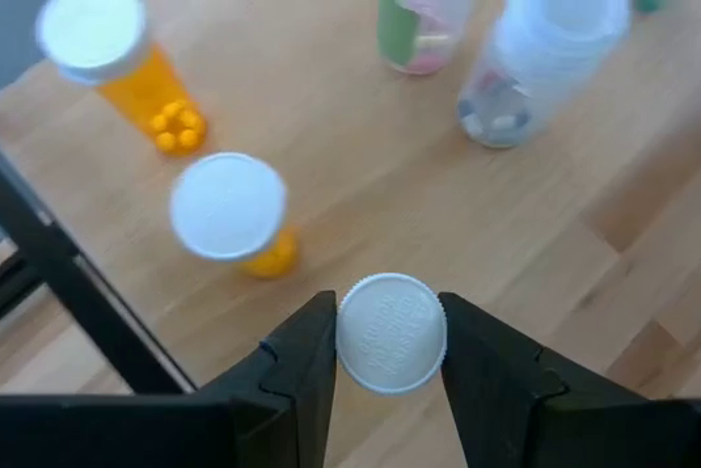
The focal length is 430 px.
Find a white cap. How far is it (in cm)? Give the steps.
Pixel: (392, 316)
Edge pixels: (391, 274), (391, 393)
Size in pixels = 393 − 274 = 119 px
Real size ≈ 2.6 cm
Depth = focal length × real size / size in pixels = 430 × 2.6 / 119 = 9.4 cm
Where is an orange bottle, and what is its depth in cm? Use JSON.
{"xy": [94, 37], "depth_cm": 10.5}
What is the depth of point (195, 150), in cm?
16.5
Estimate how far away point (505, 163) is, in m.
0.167
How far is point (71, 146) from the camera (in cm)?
16.3
